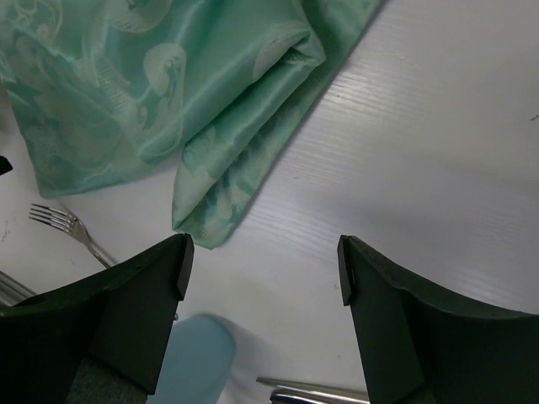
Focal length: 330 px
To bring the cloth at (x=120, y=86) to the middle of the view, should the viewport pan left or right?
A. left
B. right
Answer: A
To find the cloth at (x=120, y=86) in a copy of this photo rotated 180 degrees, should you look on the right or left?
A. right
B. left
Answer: A
